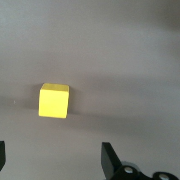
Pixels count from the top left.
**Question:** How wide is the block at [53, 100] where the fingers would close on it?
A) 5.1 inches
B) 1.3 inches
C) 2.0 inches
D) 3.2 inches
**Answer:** C) 2.0 inches

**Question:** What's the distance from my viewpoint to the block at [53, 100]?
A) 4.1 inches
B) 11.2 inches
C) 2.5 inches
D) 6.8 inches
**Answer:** B) 11.2 inches

